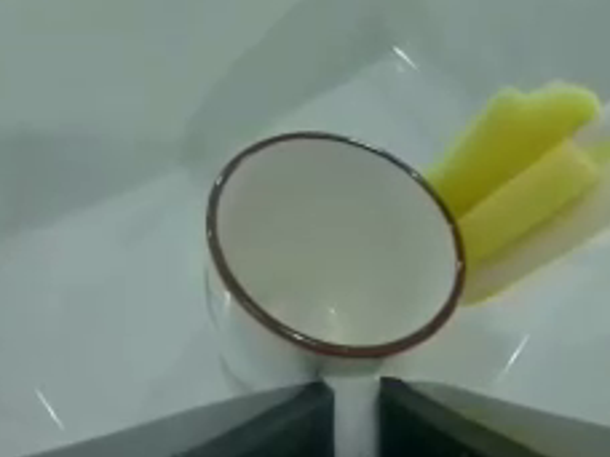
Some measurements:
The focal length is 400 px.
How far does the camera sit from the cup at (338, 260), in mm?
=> 124 mm
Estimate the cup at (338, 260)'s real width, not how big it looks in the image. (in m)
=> 0.077 m
